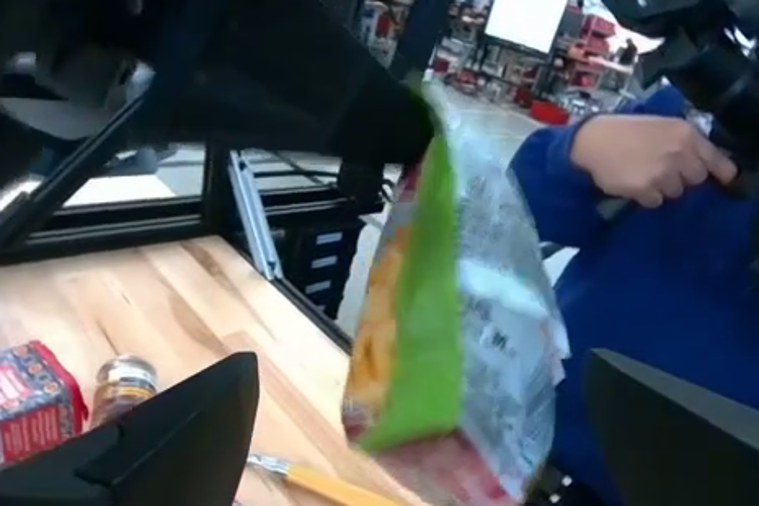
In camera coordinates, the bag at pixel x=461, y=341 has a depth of 9 centimetres.
